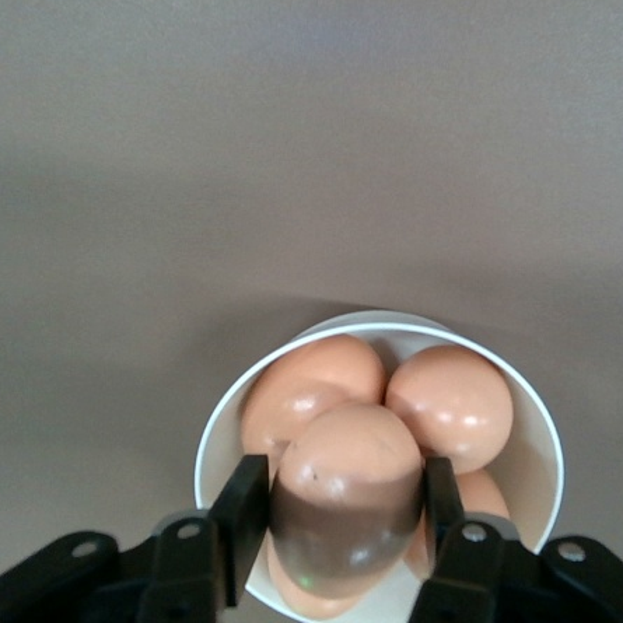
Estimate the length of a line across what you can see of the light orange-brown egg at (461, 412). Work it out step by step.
True span ≈ 4.1 cm
Opposite edges: (416, 354), (495, 455)
Span in the image = sqrt((495 - 416)^2 + (455 - 354)^2) = 128 px
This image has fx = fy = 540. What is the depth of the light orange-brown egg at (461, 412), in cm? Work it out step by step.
Distance = focal length * true span / span in the image = 540 * 4.1 / 128 = 17.3 cm
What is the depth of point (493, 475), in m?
0.196
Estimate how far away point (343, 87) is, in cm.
18.3
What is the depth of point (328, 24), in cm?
17.7
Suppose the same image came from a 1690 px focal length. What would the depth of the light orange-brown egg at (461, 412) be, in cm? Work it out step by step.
Distance = focal length * true span / span in the image = 1690 * 4.1 / 128 = 54.1 cm
